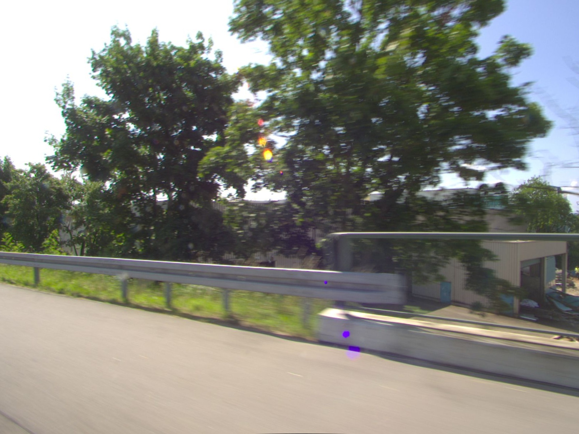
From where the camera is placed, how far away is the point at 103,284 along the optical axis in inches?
314

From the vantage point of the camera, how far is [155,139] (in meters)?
13.3

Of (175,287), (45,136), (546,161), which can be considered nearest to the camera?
(175,287)

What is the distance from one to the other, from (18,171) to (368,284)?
19.8 meters

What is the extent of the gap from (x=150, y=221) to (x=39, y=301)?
332 inches

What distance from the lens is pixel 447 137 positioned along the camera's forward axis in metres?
6.15

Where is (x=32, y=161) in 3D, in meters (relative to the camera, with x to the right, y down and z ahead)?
(-13.92, -2.91, 19.77)

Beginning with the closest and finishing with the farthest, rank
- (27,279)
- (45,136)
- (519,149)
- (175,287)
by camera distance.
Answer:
(519,149)
(175,287)
(27,279)
(45,136)

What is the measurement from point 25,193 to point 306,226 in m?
17.1

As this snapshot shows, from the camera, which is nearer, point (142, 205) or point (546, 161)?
point (546, 161)

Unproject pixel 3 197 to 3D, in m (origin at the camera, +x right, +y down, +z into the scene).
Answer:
(-16.66, -1.07, 21.29)

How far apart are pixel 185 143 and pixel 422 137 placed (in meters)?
12.4

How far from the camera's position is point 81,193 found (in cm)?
2157

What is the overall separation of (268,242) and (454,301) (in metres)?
28.0

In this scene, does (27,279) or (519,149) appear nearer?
(519,149)

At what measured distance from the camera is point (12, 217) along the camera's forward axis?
1931 centimetres

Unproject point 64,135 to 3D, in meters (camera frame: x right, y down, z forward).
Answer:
(-8.27, -2.90, 13.42)

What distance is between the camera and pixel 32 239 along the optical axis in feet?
64.9

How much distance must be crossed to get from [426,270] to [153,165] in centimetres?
1077

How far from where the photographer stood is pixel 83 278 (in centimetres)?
843

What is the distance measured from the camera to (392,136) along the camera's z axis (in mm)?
5969

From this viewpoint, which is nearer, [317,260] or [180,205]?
[317,260]

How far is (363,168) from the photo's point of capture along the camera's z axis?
1083cm
